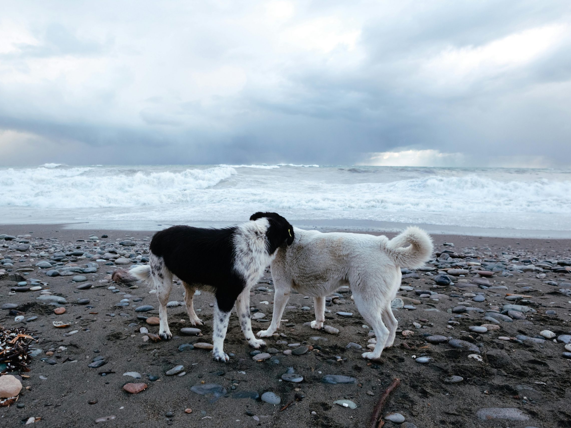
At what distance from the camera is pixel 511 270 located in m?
7.93

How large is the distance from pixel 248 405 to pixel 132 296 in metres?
3.44

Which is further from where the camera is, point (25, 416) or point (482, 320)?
point (482, 320)

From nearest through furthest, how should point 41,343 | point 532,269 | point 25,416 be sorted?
point 25,416, point 41,343, point 532,269

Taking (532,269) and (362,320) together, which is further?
(532,269)

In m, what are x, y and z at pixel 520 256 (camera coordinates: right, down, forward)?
(6.38, 1.16, 9.59)

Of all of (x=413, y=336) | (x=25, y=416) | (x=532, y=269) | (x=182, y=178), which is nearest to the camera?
(x=25, y=416)

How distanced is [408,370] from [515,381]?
38.2 inches

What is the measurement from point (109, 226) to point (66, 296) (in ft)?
30.1

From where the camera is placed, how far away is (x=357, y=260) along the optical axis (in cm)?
401

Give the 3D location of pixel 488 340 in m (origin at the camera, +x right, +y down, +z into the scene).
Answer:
(2.50, 1.56, 4.34)

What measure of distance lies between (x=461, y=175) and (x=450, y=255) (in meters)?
38.3

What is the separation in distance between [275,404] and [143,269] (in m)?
2.47

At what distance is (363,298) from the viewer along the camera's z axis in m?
3.93

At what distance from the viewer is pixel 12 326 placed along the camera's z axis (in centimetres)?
407

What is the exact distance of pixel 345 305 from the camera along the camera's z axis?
18.9 ft

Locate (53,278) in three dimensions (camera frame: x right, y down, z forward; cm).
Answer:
(-426, 118, 615)

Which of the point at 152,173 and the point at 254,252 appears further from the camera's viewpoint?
the point at 152,173

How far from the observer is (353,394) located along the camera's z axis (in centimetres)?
320

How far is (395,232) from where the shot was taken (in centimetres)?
1296

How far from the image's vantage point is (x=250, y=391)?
125 inches

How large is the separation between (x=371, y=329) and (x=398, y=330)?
1.15 ft

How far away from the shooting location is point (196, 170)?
3328cm
